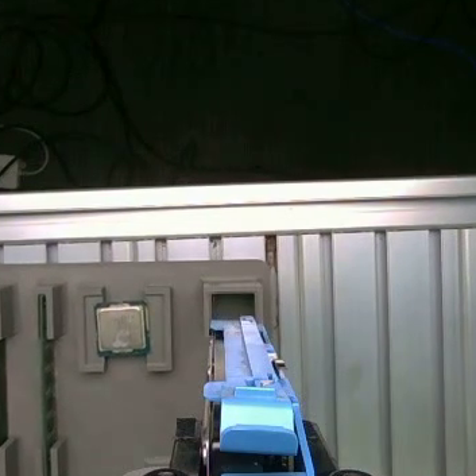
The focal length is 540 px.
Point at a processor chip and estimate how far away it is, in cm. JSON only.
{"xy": [122, 322], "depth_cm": 36.6}
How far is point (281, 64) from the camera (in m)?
1.204
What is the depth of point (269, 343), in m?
0.211
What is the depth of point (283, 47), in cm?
120.4
